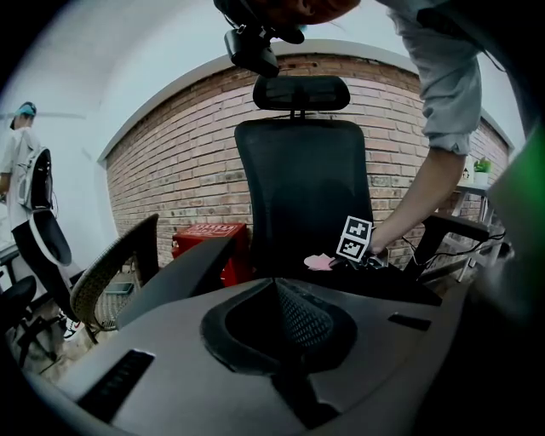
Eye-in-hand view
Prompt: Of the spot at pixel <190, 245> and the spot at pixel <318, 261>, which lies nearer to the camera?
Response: the spot at pixel <318, 261>

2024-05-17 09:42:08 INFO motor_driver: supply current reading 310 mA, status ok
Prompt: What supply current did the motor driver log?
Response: 310 mA

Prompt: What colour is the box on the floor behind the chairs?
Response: Red

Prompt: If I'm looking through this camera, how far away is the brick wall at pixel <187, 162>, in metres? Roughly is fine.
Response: 0.67 m

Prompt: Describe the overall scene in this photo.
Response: This is a wide-angle indoor view of a room with several chairs, including a mesh-backed office chair in front of a wall. One person leans in from the right and reaches down to the seat, where there is a small pink item and a black-and-white square marker. Another person stands at the far left.

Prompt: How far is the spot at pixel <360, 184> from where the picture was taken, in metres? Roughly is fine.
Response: 0.41 m

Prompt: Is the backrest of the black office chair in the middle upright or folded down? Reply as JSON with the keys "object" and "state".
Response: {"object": "office chair backrest", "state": "upright"}

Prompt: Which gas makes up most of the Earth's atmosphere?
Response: Nitrogen

